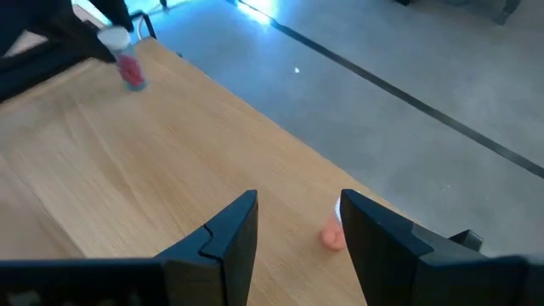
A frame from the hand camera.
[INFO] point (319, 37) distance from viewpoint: 196.8 cm.
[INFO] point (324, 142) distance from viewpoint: 146.8 cm.
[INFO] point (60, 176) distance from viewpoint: 24.1 cm.
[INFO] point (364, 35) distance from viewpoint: 202.2 cm.
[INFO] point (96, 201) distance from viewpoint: 23.2 cm.
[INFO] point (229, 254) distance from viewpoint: 6.4 cm.
